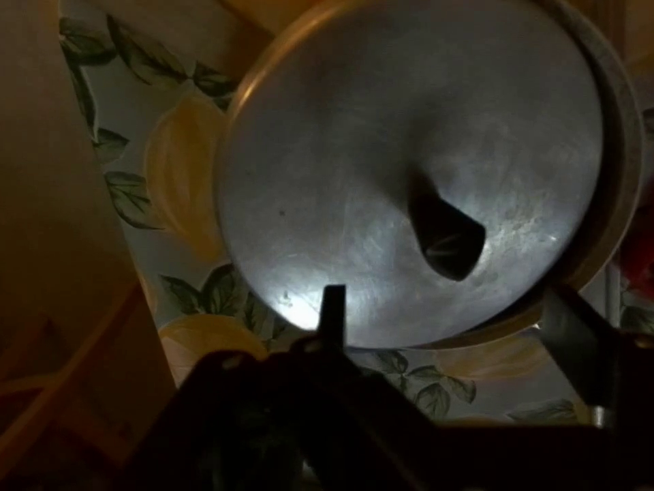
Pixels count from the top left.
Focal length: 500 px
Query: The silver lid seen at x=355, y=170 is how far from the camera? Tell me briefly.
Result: Close to 17.8 cm.
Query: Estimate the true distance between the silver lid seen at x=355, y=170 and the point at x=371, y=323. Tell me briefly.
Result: I get 7.1 cm.
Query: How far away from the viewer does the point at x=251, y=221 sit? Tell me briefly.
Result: Somewhere near 18.5 cm.
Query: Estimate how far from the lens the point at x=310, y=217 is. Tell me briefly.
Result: The depth is 18.6 cm.
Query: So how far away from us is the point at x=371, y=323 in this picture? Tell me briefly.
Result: About 21.4 cm from the camera.
